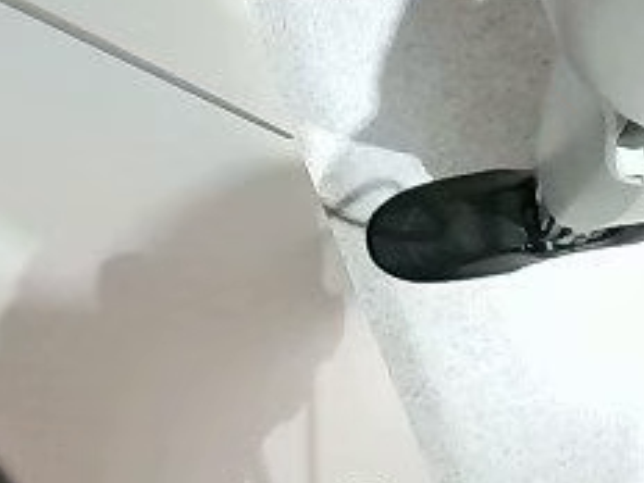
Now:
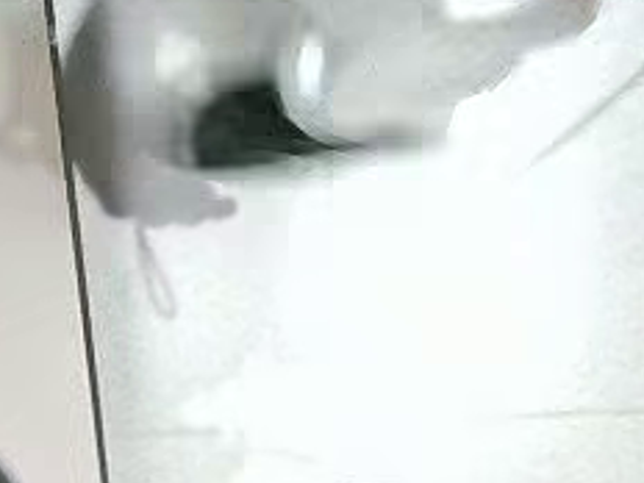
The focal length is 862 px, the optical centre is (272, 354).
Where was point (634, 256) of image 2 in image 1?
out of view
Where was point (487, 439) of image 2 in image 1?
out of view
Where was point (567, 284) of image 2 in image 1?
out of view
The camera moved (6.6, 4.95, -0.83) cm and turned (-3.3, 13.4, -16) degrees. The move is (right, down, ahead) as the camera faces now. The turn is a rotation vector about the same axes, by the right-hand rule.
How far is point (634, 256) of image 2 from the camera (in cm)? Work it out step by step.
In image 1: out of view, so can't triangulate
Depth by eye ≈ 60.8 cm
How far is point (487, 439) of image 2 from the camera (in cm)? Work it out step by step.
In image 1: out of view, so can't triangulate
Depth by eye ≈ 62.4 cm
